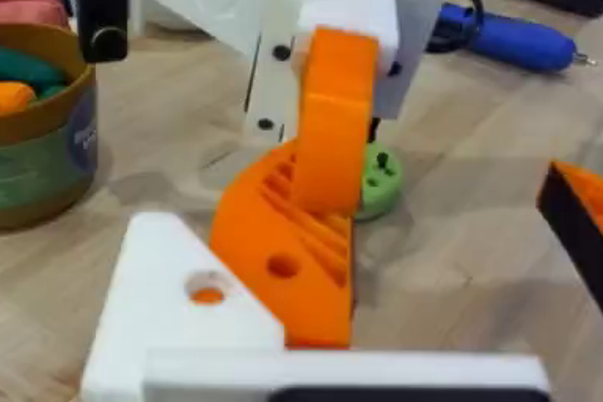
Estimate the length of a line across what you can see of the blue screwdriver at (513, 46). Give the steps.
Physical size ≈ 4.7 cm
Opposite edges: (510, 63), (518, 19)
Size in pixels = √((518 - 510)² + (63 - 19)²) = 45 px
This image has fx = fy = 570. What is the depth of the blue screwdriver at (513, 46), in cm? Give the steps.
Distance = focal length × physical size / size in pixels = 570 × 4.7 / 45 = 59.5 cm
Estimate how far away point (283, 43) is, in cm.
23.8
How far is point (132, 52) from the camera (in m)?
0.615
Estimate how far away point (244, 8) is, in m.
0.265
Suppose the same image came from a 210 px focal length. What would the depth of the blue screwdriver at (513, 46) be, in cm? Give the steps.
Distance = focal length × physical size / size in pixels = 210 × 4.7 / 45 = 21.9 cm
